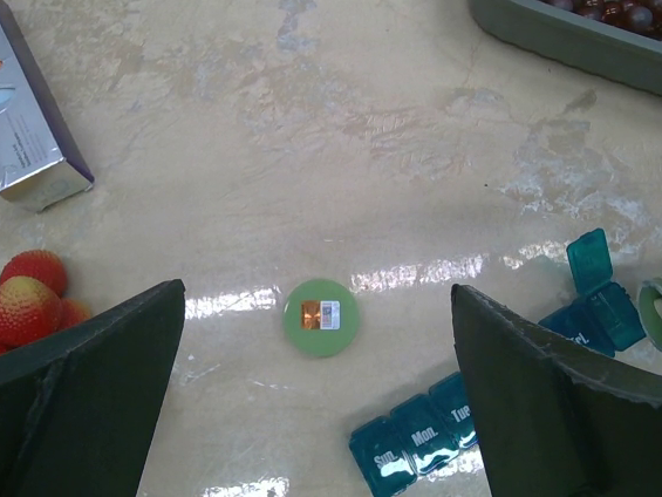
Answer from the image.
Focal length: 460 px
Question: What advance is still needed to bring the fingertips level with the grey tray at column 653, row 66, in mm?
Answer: 206 millimetres

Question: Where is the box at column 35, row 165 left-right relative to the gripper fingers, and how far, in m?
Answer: 0.190 metres to the left

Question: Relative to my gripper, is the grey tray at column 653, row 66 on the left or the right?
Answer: right

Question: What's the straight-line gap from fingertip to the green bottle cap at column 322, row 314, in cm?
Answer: 14.8 centimetres

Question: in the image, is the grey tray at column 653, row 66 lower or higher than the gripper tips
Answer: higher

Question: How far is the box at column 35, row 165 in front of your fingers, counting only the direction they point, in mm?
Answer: 143 millimetres

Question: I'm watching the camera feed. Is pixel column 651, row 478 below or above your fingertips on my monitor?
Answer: below

